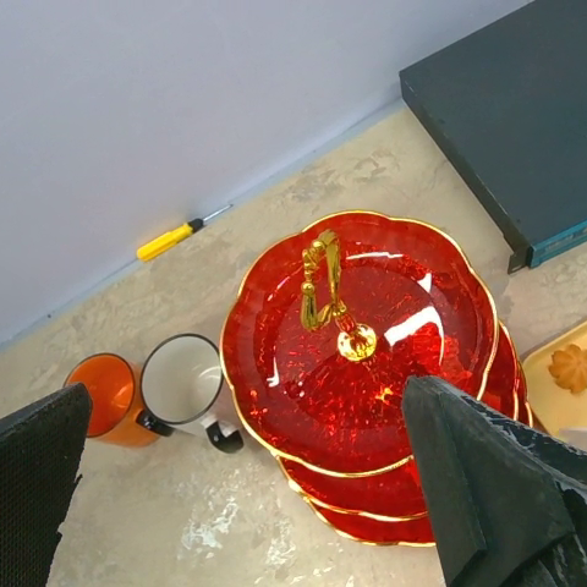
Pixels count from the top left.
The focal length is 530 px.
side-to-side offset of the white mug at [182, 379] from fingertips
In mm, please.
left by 93 mm
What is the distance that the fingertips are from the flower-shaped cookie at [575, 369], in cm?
42.5 cm
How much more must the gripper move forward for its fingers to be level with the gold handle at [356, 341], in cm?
11.1 cm
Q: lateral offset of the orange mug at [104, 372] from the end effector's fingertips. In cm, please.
left by 18.1 cm
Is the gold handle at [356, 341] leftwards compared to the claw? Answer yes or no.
no
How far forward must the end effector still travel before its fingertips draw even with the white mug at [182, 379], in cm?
21.7 cm
